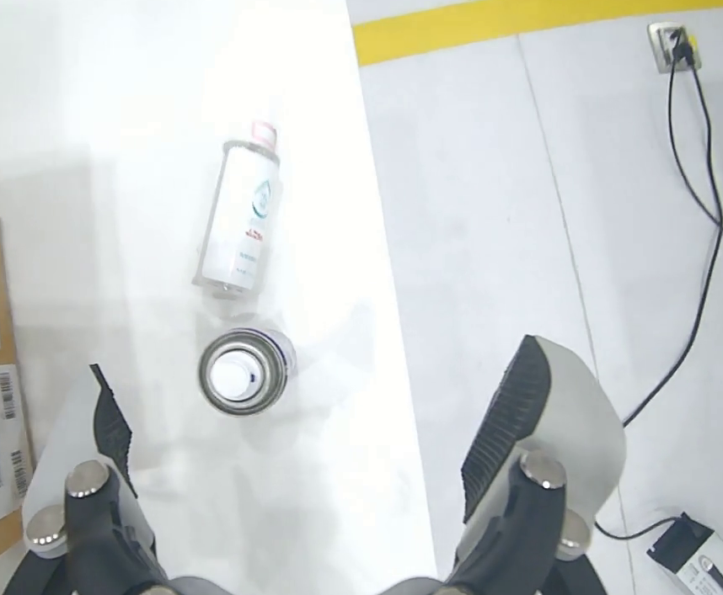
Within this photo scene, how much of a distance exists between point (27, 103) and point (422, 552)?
443mm

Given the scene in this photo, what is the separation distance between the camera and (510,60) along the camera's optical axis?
0.938 m

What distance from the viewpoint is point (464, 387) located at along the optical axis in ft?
2.852

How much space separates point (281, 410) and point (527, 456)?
0.753ft

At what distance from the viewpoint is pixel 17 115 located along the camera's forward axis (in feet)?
0.904

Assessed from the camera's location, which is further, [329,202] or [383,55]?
[383,55]

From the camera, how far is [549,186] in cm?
92.2

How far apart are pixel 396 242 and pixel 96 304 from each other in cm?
67.0

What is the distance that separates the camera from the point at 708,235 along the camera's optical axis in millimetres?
944

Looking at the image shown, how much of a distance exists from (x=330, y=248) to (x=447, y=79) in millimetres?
796

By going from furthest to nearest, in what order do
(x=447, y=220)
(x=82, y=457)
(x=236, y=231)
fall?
(x=447, y=220)
(x=236, y=231)
(x=82, y=457)

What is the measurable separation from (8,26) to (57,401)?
0.288 m

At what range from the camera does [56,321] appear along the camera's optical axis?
27.3 cm

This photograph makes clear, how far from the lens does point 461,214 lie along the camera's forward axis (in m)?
0.901

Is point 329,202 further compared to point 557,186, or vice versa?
point 557,186

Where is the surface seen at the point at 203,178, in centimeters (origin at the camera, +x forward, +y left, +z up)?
(28.6, 11.4, 8.2)

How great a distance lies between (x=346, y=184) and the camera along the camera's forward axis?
294 mm

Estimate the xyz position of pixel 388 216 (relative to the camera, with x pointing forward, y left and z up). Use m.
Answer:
(0.886, -0.052, 0.159)

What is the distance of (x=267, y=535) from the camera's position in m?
0.280

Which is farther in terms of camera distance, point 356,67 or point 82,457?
point 356,67

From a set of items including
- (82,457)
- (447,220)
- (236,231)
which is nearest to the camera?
(82,457)

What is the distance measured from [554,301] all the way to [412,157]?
43.4cm

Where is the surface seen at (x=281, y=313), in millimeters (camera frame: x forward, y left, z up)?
(287, 58, -16)
